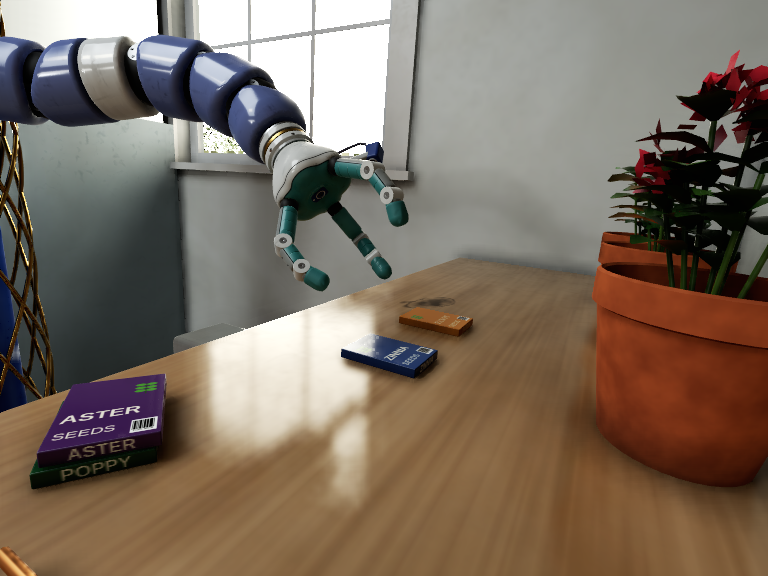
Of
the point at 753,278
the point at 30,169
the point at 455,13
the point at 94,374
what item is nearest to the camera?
the point at 753,278

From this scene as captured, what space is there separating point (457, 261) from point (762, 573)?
93.3 centimetres

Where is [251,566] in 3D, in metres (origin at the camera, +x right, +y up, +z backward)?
(-0.061, -0.128, -0.184)

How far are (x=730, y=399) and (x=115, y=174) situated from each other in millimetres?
1816

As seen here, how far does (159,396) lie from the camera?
28.5 centimetres

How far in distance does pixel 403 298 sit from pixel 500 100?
701 mm

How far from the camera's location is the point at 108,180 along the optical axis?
1.485 m

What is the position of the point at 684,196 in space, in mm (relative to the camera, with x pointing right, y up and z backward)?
(207, 63, -277)

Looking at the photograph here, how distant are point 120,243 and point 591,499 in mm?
1772

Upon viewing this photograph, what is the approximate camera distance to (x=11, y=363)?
0.928m

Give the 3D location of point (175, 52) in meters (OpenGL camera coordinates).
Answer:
(-0.243, 0.275, -0.470)

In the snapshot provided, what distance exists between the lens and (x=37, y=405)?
0.299m

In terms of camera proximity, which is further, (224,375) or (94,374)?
(94,374)

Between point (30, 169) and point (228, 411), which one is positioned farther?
point (30, 169)

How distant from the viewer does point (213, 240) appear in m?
1.693

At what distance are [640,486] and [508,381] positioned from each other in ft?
0.481

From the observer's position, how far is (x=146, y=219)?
5.356ft

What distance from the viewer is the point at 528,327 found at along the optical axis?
565 mm

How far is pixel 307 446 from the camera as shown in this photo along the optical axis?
0.895 ft

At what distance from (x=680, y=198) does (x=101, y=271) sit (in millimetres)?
1773

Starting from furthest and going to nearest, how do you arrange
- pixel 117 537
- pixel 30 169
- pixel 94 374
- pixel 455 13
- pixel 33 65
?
pixel 94 374 → pixel 30 169 → pixel 455 13 → pixel 33 65 → pixel 117 537

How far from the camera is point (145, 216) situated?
1627 mm

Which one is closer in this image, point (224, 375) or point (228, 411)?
point (228, 411)
